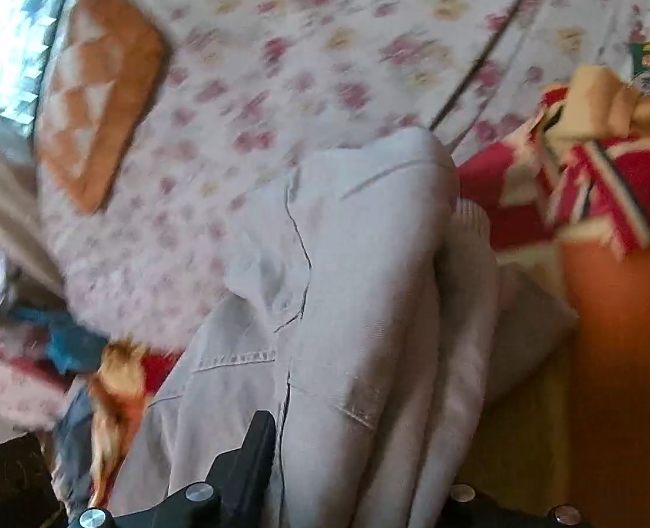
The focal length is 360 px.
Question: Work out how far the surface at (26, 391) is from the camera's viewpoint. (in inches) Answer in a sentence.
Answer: Seen from the camera, the surface at (26, 391) lies at a depth of 44.5 in.

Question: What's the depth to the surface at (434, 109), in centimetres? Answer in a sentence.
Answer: The depth of the surface at (434, 109) is 27.9 cm.

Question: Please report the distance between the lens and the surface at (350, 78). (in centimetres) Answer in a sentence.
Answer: The camera is separated from the surface at (350, 78) by 30.2 cm.

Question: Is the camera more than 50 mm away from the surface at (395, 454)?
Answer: yes

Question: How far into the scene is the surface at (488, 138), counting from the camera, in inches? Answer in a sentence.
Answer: Measured from the camera, the surface at (488, 138) is 10.9 in away.

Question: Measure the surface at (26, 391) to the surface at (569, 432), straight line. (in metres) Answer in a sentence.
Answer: The Euclidean distance from the surface at (26, 391) to the surface at (569, 432) measures 1.807 m.

